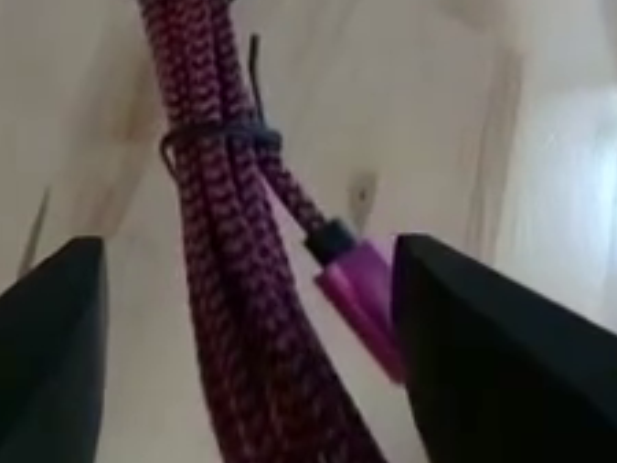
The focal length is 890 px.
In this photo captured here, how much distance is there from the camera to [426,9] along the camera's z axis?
27.5 cm

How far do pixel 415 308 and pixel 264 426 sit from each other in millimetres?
24

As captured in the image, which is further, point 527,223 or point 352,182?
point 527,223

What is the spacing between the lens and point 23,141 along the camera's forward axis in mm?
205

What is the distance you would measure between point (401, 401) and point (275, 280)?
0.15 metres

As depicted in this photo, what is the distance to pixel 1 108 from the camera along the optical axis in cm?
20.2

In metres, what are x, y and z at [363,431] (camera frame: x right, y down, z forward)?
(0.006, 0.022, 0.105)

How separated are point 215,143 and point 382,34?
6.34 inches

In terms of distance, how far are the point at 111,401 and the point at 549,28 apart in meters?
0.19

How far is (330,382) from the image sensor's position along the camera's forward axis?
0.10 meters

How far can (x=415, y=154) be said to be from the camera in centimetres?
26.5

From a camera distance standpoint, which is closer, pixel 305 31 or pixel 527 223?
pixel 305 31

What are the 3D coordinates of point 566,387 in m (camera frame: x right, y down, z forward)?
(0.021, 0.013, 0.079)

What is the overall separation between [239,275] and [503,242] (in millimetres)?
183

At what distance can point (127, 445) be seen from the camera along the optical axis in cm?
21.1

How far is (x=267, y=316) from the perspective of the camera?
10.6 cm

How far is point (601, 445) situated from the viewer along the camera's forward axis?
7.5cm

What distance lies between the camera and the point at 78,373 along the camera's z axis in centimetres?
8.4

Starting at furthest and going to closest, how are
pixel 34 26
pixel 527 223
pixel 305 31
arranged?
pixel 527 223, pixel 305 31, pixel 34 26

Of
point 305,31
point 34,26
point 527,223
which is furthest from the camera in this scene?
point 527,223

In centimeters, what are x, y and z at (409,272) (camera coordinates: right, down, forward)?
(1.2, 0.5, 11.5)

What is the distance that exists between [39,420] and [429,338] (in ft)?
0.17
